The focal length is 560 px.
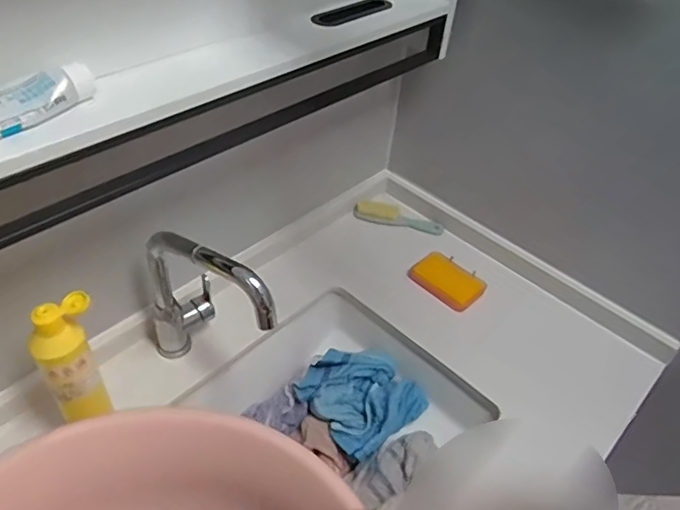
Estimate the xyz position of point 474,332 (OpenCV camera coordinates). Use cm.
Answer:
(21.6, 12.5, 90.3)

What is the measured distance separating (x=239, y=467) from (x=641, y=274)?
0.657 m

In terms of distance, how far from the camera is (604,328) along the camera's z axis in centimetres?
87.2

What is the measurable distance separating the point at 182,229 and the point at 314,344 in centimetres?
35.5

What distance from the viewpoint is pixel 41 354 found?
561 mm

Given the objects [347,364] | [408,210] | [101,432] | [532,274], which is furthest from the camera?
[408,210]

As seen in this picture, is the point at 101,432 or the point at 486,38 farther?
the point at 486,38

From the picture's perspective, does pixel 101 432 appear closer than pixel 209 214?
Yes

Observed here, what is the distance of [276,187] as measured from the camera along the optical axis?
110.2cm

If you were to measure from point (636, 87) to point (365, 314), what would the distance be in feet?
1.584

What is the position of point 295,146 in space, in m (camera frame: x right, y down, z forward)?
(-0.084, -0.205, 1.057)

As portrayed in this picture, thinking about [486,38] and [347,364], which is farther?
[347,364]

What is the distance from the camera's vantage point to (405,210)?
1.002 metres

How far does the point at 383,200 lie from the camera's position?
1.040m

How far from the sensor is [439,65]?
0.842 meters

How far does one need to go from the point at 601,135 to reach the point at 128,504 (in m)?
0.728

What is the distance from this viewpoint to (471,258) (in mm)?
973

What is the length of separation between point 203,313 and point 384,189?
0.423 m

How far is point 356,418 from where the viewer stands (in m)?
0.821

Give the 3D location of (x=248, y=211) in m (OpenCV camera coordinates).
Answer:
(-0.180, -0.085, 1.108)

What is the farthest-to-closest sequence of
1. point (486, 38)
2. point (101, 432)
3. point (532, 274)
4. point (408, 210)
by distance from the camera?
point (408, 210) > point (532, 274) > point (486, 38) > point (101, 432)

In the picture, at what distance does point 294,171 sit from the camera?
3.577ft

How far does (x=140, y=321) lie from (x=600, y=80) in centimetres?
65.8
